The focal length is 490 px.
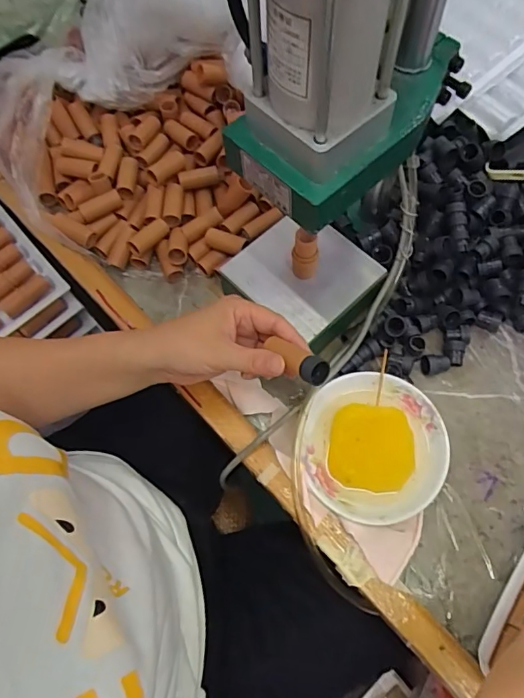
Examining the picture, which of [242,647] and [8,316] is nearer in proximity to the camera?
[242,647]

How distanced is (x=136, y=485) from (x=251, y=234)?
0.280 metres

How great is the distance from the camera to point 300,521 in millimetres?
425

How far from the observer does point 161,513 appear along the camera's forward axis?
1.456 ft

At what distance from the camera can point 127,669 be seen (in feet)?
0.826

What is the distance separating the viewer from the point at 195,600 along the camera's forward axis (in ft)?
1.381

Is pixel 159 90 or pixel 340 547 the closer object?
pixel 340 547

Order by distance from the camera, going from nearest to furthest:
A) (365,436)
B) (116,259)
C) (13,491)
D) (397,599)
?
(13,491) → (397,599) → (365,436) → (116,259)

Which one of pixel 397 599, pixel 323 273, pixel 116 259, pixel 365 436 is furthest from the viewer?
pixel 116 259

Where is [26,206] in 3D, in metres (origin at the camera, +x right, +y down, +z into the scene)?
(-0.255, -0.156, 0.543)

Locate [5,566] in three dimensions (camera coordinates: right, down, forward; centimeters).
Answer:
(-11.9, 10.2, 24.1)

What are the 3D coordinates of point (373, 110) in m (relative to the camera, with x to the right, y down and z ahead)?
(0.071, -0.150, 0.301)

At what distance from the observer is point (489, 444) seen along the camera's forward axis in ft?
1.518

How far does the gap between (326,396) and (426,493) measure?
0.122 meters

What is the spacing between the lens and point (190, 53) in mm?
586

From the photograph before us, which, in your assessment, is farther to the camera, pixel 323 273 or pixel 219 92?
pixel 219 92

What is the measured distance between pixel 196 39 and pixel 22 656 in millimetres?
606

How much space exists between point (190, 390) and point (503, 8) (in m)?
0.549

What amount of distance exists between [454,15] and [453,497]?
556mm

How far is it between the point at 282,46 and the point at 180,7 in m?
0.364

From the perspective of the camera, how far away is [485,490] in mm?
450

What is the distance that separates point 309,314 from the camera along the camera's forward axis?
47.1 centimetres

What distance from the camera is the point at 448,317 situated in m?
0.498
